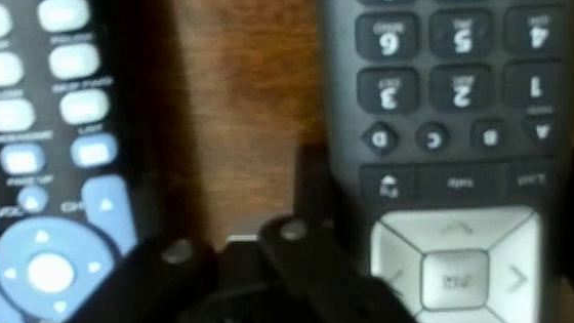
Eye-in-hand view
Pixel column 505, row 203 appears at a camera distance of 140 millimetres.
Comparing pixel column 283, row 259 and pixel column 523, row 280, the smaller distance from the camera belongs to pixel column 283, row 259.
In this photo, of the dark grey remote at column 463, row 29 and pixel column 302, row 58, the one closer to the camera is the dark grey remote at column 463, row 29.
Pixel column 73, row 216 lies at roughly 162 millimetres from the camera.
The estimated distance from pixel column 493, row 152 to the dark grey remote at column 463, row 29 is 24 millimetres.
